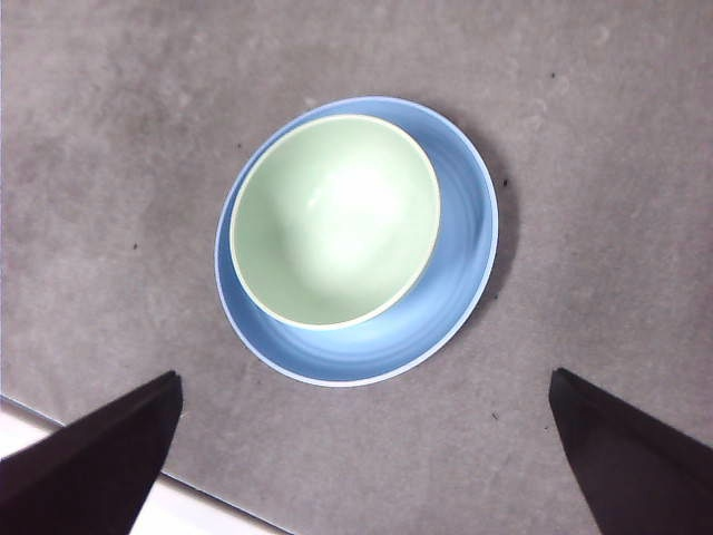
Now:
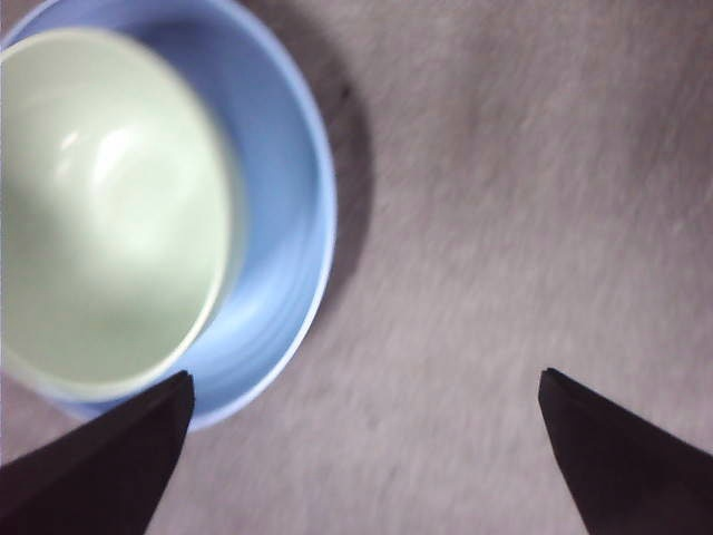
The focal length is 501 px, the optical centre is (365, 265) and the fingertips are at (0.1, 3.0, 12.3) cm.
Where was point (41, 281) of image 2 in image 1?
[273, 267]
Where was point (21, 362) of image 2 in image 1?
[252, 294]
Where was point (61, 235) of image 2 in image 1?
[292, 245]
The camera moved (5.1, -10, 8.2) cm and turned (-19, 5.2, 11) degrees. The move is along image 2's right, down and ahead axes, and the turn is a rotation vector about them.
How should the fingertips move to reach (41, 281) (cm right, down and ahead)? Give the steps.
Match in image 1: (273, 267)
Lens distortion: small
With the camera's turn undone = (273, 267) rotated by (19, -5.2, -11) degrees = (205, 118)
Parallax in x = 205 - 41 = 164 px
Pixels from centre = 205 - 365 = -160 px
Depth = (focal length × move right - pixels from centre × move ahead) / parallax = (501 × 5.1 - (-160) × 8.2) / 164 = (2555.1 - (-1312)) / 164 = 3867.1 / 164 = 23.6 cm
Right of the camera ≈ -15.1 cm
Down from the camera ≈ 0.7 cm
Offset = (right, down, depth) - fingertips = (-15.1, 0.7, 23.6) - (0.1, 3.0, 12.3) = (-15.2, -2.3, 11.3) cm
Between the fingers? no
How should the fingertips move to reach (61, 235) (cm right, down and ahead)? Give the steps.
Match in image 1: (292, 245)
Lens distortion: small
With the camera's turn undone = (292, 245) rotated by (19, -5.2, -11) degrees = (218, 90)
Parallax in x = 218 - 61 = 157 px
Pixels from centre = 218 - 365 = -147 px
Depth = (focal length × move right - pixels from centre × move ahead) / parallax = (501 × 5.1 - (-147) × 8.2) / 157 = (2555.1 - (-1205.4)) / 157 = 3760.5 / 157 = 24.0 cm
Right of the camera ≈ -14.4 cm
Down from the camera ≈ -1.4 cm
Offset = (right, down, depth) - fingertips = (-14.4, -1.4, 24.0) - (0.1, 3.0, 12.3) = (-14.5, -4.4, 11.7) cm
Between the fingers? no
